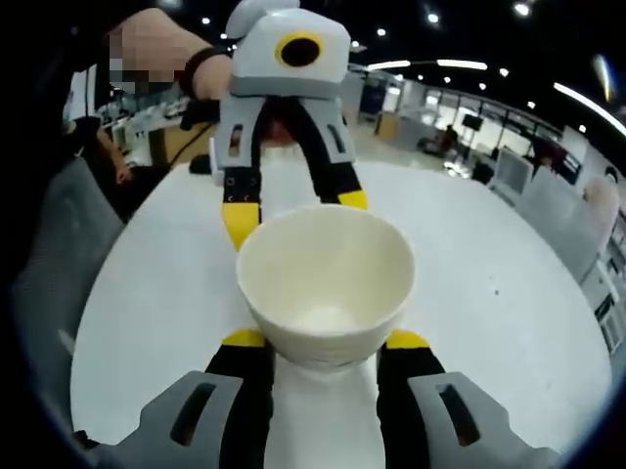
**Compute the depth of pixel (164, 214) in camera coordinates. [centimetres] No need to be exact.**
28

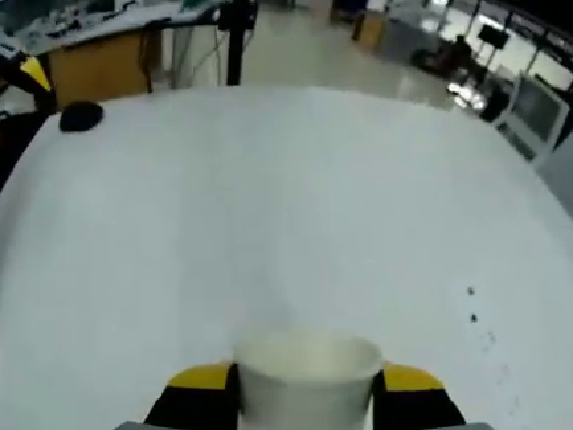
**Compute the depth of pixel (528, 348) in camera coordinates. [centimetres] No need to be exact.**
22

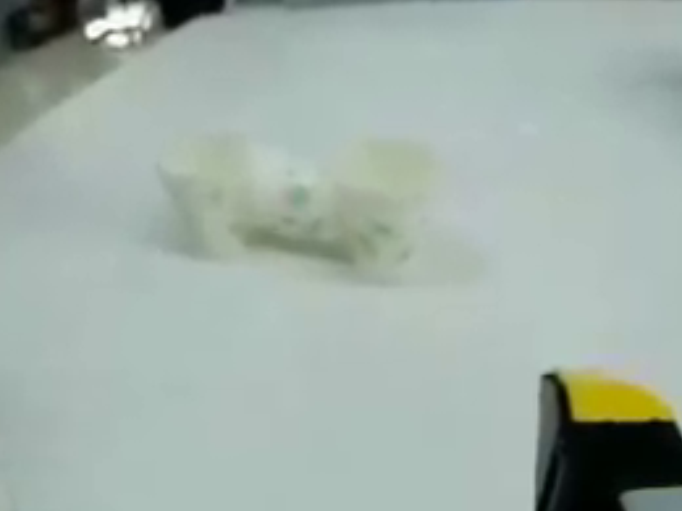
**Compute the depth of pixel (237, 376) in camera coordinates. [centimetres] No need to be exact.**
35

